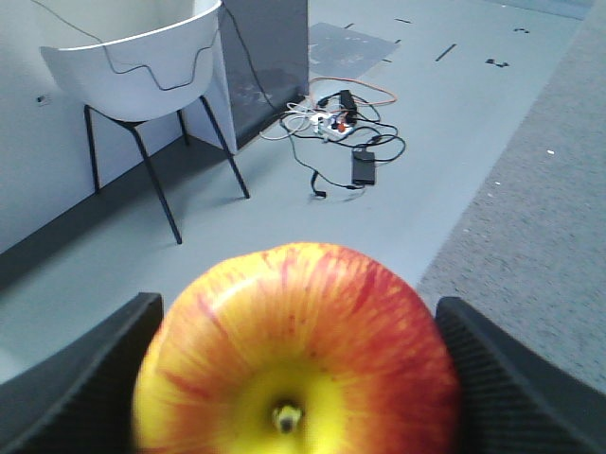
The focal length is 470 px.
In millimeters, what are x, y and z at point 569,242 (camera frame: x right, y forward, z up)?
(349, 611, -39)

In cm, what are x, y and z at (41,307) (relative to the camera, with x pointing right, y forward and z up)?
(-85.8, 156.0, -31.5)

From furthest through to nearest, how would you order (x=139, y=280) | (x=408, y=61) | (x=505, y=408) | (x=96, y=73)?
(x=408, y=61), (x=139, y=280), (x=96, y=73), (x=505, y=408)

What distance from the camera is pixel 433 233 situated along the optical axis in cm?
177.8

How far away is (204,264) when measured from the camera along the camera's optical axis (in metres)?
1.680

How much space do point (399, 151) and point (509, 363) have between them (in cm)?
213.9

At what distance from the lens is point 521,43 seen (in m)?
2.954

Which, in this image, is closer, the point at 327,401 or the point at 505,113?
the point at 327,401

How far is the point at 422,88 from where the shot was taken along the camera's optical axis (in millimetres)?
2572

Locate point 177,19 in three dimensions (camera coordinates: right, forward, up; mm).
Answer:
(-468, 1787, 738)

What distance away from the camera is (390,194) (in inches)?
76.54

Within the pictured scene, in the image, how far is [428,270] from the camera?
581 millimetres

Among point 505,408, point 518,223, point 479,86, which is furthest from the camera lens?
point 479,86

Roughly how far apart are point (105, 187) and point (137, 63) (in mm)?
816

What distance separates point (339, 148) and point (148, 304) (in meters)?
2.100

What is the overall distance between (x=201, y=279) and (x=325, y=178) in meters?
1.931

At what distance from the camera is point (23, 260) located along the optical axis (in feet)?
5.622

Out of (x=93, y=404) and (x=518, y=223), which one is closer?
(x=93, y=404)

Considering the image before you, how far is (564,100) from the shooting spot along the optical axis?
2.840 ft

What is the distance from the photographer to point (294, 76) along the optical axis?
2.337 meters

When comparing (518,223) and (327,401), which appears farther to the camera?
(518,223)

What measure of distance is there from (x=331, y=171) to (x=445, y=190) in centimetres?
48.7

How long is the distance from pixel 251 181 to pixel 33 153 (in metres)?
0.814
